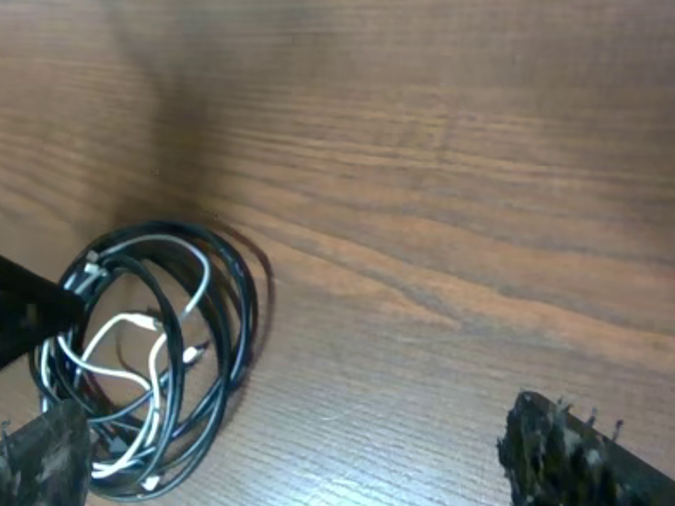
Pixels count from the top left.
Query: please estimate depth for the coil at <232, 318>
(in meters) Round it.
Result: 0.33 meters.
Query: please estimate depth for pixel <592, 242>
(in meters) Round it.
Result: 0.27 meters.
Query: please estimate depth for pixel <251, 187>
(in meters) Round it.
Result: 0.35 meters.
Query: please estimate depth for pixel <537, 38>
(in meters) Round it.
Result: 0.30 meters.
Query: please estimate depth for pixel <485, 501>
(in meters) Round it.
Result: 0.26 meters.
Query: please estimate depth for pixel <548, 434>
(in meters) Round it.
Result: 0.09 meters.
